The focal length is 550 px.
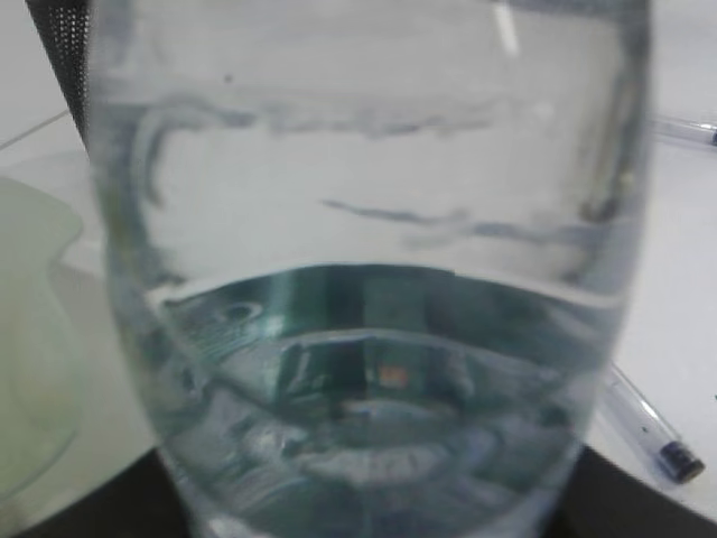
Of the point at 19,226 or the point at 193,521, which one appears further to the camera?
the point at 19,226

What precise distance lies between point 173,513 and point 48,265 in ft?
0.671

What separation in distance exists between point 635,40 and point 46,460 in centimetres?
43.5

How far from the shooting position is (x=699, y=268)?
21.8cm

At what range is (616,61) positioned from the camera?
376mm

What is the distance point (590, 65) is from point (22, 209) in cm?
34.7

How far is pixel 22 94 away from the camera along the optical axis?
0.374m

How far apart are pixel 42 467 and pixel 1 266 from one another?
0.109m

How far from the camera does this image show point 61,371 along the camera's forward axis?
0.191 m

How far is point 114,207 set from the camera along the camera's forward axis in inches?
9.83

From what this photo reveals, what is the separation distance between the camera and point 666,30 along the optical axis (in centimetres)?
42.8

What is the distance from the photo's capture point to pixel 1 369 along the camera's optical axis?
0.189m

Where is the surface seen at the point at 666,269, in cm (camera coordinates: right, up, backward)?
(12.0, -0.7, -21.9)

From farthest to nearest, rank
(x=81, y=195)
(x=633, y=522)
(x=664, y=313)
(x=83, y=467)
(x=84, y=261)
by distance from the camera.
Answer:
(x=81, y=195), (x=84, y=261), (x=664, y=313), (x=83, y=467), (x=633, y=522)

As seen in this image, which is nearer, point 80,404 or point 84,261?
point 80,404

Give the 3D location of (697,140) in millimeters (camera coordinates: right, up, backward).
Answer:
(180, 59, -296)

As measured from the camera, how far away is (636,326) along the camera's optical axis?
19.6cm
